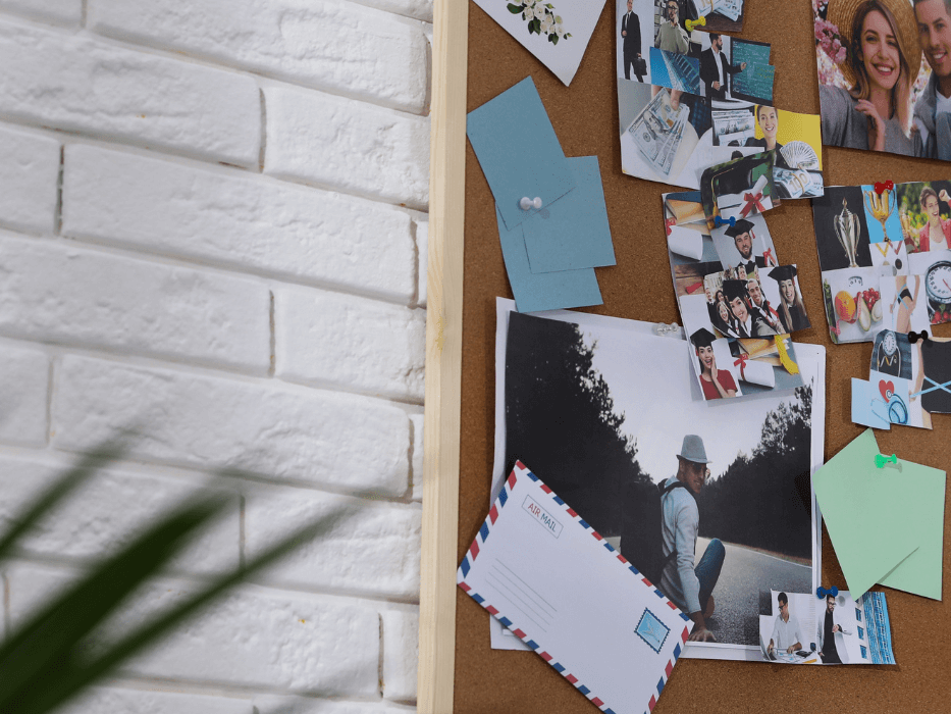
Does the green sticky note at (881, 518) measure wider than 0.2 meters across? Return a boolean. False
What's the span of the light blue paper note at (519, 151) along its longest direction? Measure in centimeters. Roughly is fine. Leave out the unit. 10
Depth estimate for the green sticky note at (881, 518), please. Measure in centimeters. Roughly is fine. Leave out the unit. 113
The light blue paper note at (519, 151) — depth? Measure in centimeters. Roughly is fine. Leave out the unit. 103
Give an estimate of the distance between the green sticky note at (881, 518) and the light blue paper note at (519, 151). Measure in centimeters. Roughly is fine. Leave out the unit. 42
